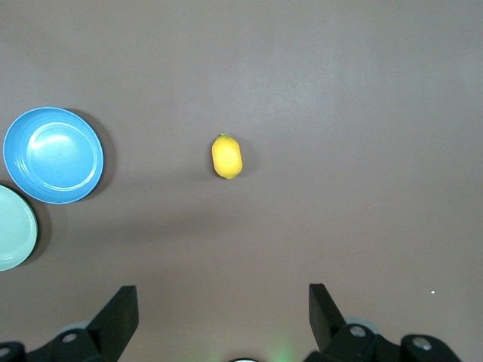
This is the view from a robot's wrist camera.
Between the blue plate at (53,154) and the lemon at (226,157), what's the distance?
They're about 36.8 cm apart.
